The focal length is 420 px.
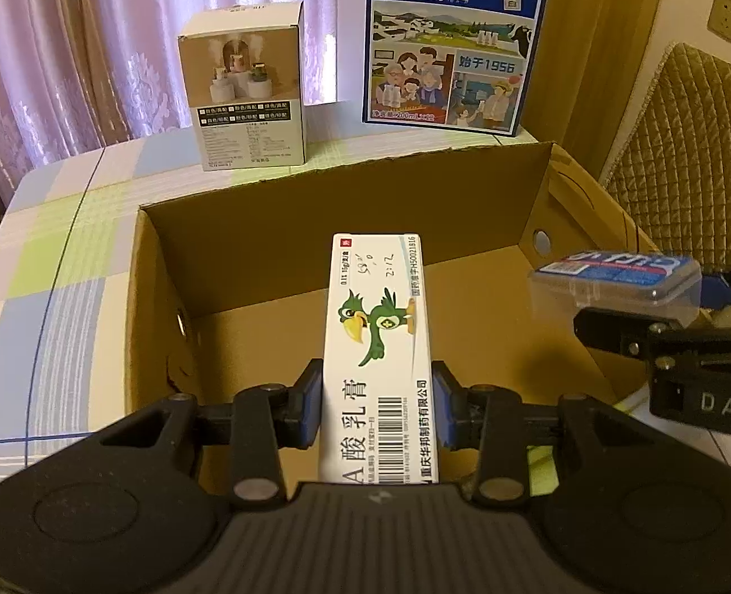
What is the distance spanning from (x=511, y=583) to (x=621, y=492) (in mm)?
26

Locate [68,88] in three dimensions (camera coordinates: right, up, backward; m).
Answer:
(-0.981, 0.654, -0.986)

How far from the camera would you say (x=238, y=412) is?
90mm

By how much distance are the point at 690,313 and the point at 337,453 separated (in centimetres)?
16.9

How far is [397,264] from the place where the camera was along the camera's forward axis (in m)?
0.162

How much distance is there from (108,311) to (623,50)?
1.025 m

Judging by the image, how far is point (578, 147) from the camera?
85.7 cm

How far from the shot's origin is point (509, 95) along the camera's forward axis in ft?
1.647

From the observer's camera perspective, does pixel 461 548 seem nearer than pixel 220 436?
Yes

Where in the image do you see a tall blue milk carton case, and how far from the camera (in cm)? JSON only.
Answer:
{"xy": [452, 33], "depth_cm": 44.4}

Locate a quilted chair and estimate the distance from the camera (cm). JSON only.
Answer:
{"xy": [713, 146], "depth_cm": 56.1}

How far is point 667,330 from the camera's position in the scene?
0.408 ft

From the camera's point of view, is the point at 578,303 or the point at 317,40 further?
the point at 317,40

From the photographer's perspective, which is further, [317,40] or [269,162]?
[317,40]

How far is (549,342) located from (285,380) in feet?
0.742

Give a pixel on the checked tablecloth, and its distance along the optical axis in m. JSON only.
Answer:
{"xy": [50, 224], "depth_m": 0.418}

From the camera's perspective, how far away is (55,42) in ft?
2.787

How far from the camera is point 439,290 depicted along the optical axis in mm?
375

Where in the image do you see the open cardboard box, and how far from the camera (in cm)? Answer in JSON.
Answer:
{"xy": [174, 270], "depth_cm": 29.3}

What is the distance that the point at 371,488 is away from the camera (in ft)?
0.210

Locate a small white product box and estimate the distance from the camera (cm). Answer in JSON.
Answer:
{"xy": [247, 90], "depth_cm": 40.5}

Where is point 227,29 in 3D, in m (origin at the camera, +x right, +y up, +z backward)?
(-0.145, 0.271, -0.350)

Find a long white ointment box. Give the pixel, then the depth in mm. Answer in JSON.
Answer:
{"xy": [379, 326], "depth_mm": 148}
